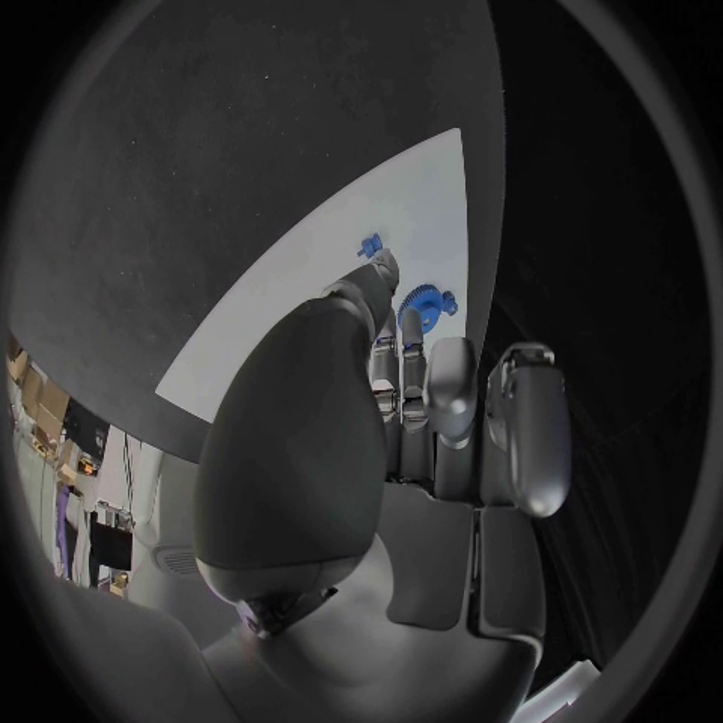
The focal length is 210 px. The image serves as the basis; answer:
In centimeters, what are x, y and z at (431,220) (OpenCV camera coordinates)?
(6.5, -11.0, 17.0)

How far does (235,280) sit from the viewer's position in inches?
5.85

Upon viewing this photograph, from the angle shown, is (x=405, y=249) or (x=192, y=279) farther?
(x=405, y=249)

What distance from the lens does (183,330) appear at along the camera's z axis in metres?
0.15

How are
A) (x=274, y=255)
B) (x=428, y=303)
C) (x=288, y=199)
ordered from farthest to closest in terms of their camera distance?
(x=428, y=303) → (x=274, y=255) → (x=288, y=199)

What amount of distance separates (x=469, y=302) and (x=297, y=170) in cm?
25.8

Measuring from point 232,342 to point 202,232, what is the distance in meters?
0.09

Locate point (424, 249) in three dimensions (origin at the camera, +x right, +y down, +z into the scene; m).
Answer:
(0.061, -0.093, 0.188)

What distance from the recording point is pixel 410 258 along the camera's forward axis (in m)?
0.19

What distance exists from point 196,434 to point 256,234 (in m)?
0.27

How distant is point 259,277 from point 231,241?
0.113ft

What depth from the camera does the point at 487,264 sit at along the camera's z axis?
0.768ft

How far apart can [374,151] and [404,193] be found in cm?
3.9

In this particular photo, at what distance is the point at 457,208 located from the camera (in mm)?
167

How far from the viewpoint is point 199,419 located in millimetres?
228

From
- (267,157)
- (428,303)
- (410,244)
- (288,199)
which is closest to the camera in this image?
(267,157)

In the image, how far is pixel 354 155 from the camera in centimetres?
12.1

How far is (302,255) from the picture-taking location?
15.5 cm

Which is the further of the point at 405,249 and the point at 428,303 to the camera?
the point at 428,303

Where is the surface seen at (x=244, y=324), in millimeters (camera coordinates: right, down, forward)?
(-113, -30, 174)

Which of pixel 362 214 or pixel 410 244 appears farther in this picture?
pixel 410 244

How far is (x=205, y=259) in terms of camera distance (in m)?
0.13
